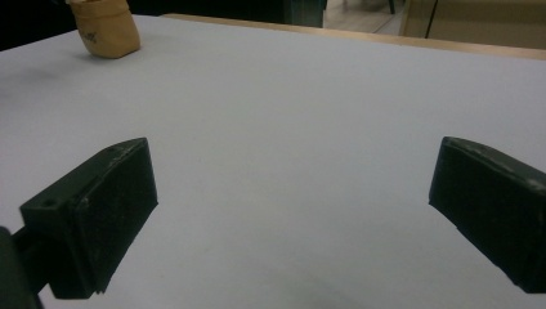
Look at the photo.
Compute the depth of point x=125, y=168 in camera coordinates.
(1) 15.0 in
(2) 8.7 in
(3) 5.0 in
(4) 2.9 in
(4) 2.9 in
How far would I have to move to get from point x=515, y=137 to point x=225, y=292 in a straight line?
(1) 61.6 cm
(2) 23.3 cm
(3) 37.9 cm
(2) 23.3 cm
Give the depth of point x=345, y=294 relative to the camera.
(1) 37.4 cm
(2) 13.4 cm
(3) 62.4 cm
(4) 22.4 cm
(2) 13.4 cm
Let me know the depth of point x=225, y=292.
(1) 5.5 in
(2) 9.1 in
(1) 5.5 in
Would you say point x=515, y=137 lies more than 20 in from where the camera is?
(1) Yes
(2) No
(2) No
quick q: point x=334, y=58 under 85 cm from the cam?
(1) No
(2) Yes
(2) Yes
